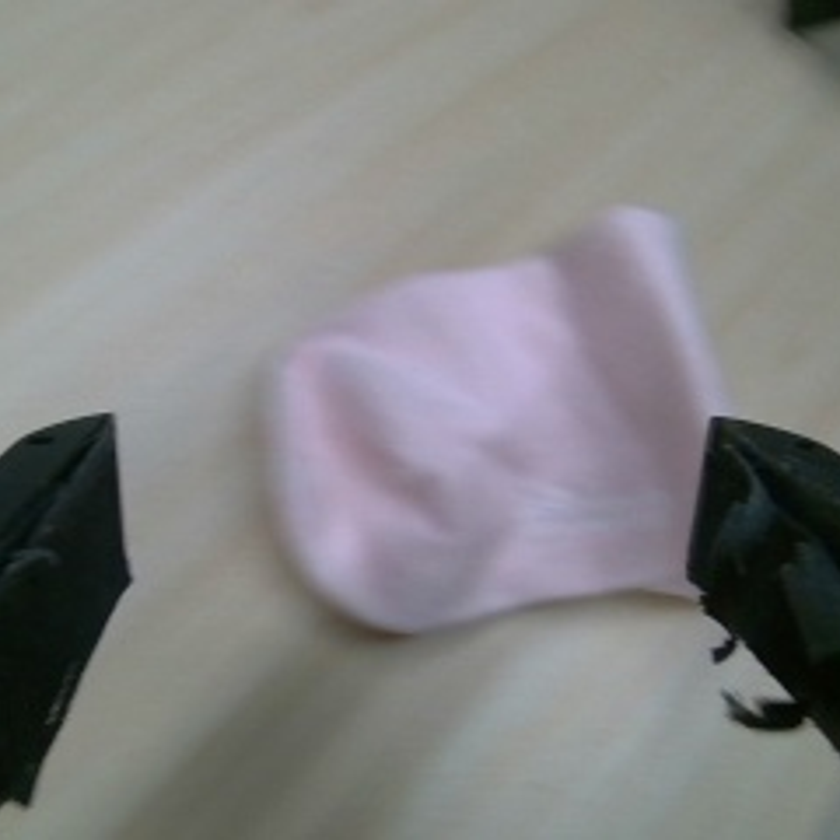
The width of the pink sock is 115mm.
